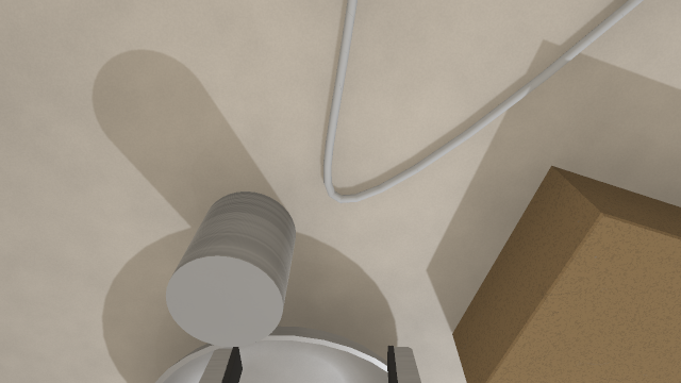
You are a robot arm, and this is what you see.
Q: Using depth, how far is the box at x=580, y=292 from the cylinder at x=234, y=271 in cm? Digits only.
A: 13.5
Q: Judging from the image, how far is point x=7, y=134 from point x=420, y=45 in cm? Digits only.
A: 18.2
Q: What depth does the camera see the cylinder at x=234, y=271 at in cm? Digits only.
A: 16.2
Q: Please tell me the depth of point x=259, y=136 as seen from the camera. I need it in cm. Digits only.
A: 19.3
